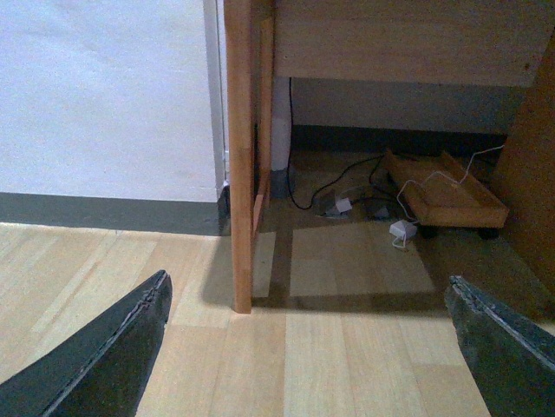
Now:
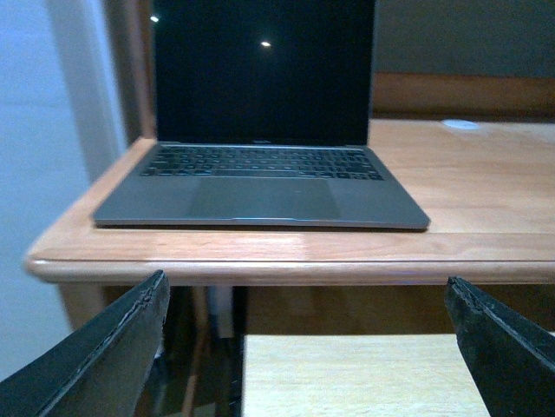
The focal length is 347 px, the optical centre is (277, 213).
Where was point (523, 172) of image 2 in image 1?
out of view
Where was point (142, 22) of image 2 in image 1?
out of view
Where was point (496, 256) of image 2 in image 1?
out of view
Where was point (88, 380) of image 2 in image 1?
on the gripper
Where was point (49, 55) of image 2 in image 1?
out of view
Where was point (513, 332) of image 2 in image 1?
on the gripper
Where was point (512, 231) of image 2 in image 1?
out of view
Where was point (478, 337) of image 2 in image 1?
on the gripper
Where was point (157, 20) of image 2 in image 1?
out of view
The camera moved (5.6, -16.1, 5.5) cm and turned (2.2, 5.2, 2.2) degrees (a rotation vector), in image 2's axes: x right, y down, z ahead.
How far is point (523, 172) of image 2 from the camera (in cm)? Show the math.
In image 1: out of view, so can't triangulate
Depth by eye ≈ 47.1 cm
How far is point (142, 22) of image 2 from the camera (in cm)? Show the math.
In image 1: out of view, so can't triangulate
Depth by eye ≈ 45.9 cm
